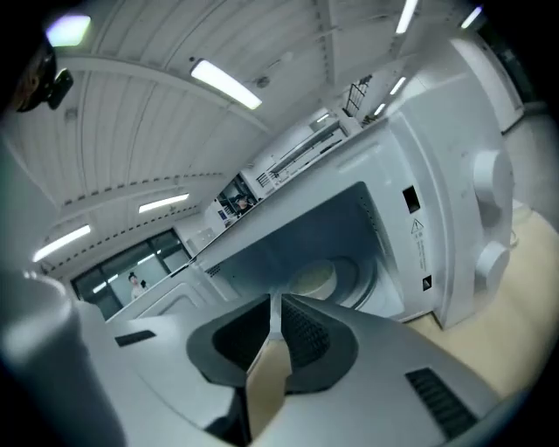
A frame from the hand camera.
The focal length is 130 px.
Checking the bowl at (314, 280) against the point at (330, 130), the farther from the camera turns out to be the point at (330, 130).
The point at (165, 304) has a depth from the camera of 0.16 metres.
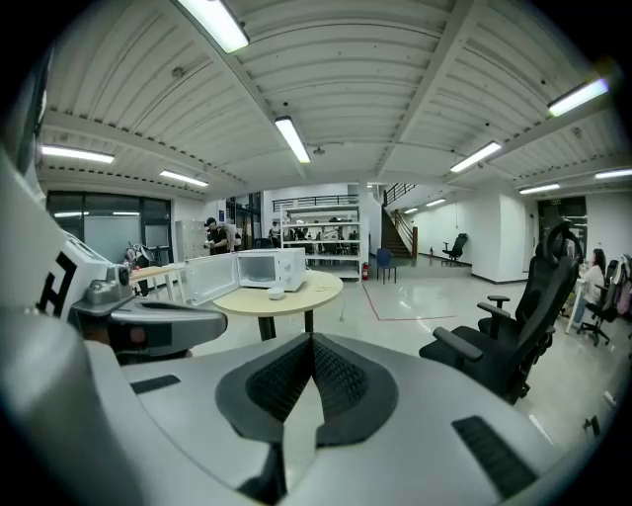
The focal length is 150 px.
Checking the bowl at (277, 293) against the microwave at (265, 267), the farther from the camera turns out to be the microwave.
The point at (244, 232) has a depth from the camera of 5.30 metres.
